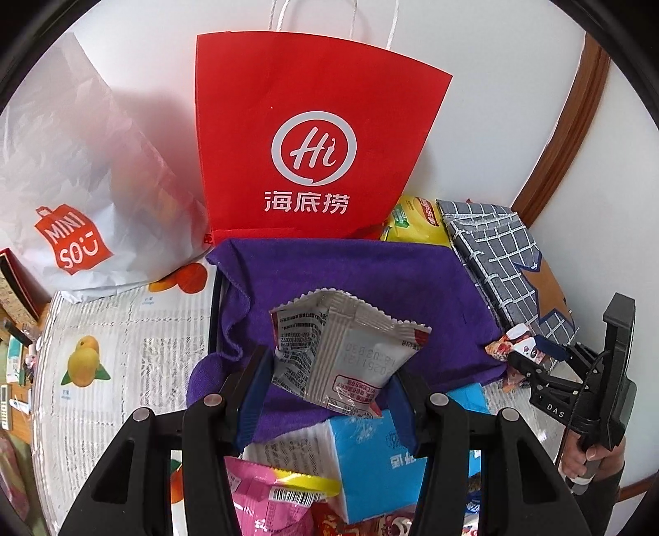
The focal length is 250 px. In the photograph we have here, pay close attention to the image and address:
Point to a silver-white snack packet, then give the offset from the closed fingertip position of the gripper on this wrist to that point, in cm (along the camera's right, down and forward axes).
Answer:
(342,354), offset (0.7, -0.8, -3.4)

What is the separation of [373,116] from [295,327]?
8.25 inches

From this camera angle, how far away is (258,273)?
30.2 centimetres

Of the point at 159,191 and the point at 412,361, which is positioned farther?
the point at 412,361

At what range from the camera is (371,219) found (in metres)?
0.308

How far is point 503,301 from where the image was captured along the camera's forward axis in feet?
0.949

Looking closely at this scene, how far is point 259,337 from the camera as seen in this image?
25.5 centimetres

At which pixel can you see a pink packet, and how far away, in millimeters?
(267, 498), 120 millimeters

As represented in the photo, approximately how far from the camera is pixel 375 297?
1.028 ft

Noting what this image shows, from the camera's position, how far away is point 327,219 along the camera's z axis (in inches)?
11.71

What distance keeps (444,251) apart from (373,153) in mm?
198

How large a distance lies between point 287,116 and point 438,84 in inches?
5.85

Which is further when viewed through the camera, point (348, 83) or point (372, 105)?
point (372, 105)

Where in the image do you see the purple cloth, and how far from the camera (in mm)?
(349, 281), 320 mm

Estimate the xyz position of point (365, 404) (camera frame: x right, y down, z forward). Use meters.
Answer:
(0.017, 0.050, 0.098)

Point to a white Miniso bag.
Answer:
(73, 197)

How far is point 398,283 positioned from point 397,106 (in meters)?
0.223

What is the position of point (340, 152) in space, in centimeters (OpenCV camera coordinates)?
(1.6, -13.4, 22.9)

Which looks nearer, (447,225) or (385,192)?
(385,192)

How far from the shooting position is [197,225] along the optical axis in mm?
292

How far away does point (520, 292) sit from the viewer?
0.351 metres

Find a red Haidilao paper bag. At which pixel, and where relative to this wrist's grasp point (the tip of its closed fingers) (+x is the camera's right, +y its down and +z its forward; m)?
(313, 137), offset (-0.011, -0.176, 0.080)
